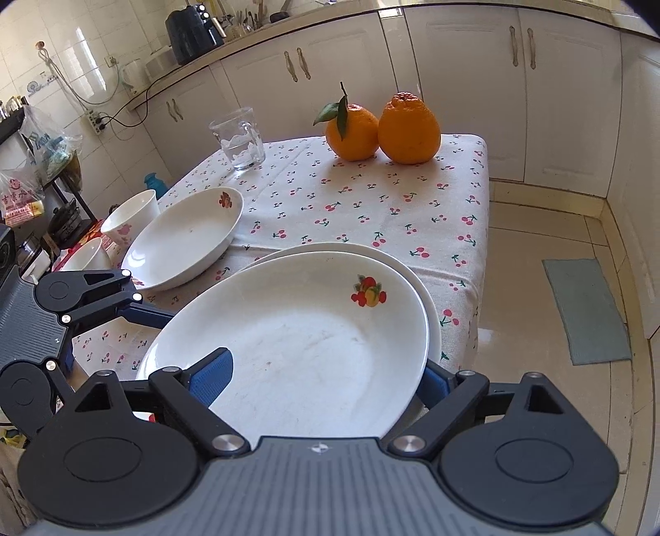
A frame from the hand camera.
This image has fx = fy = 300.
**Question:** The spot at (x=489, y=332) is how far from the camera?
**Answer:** Close to 742 millimetres.

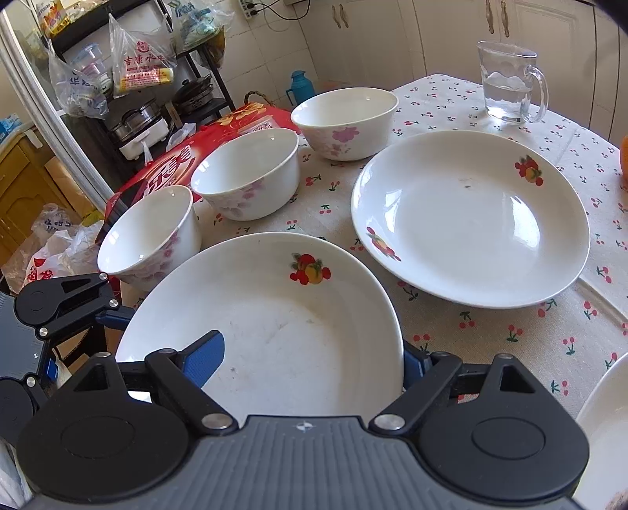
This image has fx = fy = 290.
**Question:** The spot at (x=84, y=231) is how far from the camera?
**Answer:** Close to 639 millimetres.

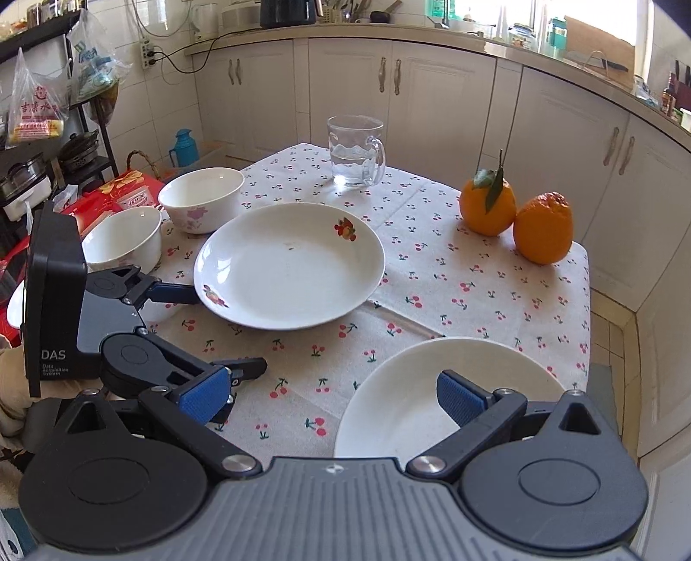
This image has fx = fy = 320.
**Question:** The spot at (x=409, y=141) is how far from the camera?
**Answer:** Close to 1098 millimetres.

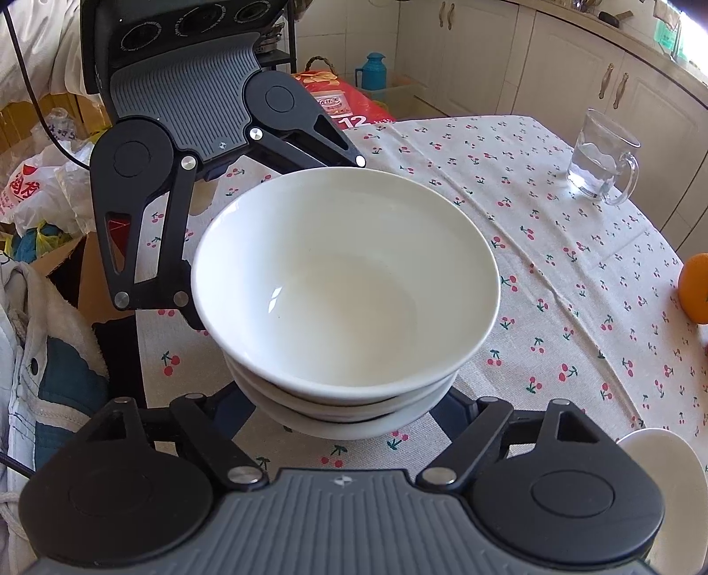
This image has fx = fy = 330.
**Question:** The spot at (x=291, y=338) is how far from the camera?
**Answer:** Close to 132 millimetres.

